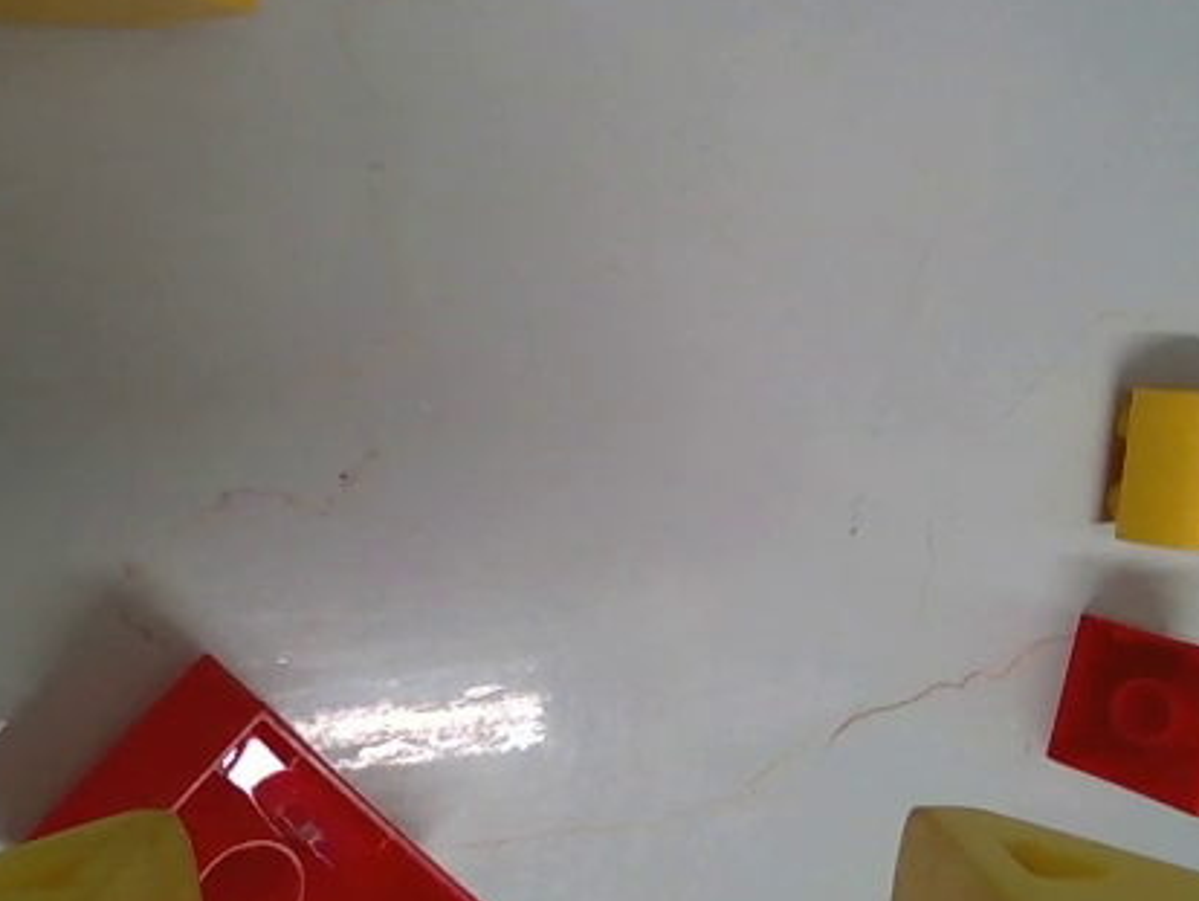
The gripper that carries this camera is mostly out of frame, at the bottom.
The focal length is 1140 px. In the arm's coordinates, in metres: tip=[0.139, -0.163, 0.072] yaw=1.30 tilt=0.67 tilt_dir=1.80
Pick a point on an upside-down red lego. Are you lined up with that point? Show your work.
Upside-down red lego: at (296, 896)
Going straight down, the gripper lands at: (274, 671)
Gap right in the picture ≈ -0.008 m
Gap up in the picture ≈ -0.017 m
Picture right, in the arm's axes = (cos(yaw), sin(yaw)) = (cos(1.30), sin(1.30)) = (0.267, 0.964)
Picture up, in the arm's axes = (-sin(yaw), cos(yaw)) = (-0.964, 0.267)
Move = gap right × picture right + gap up × picture up = -0.008 × (0.267, 0.964) + (-0.017) × (-0.964, 0.267) = (0.014, -0.012) m
New position = tip + move = (0.139, -0.163) + (0.014, -0.012) = (0.153, -0.175) m
Distance to move = √(0.014² + (-0.012)²) = 0.018 m
Lined up (within 0.02 m)? 0.018 < 0.02, so yes
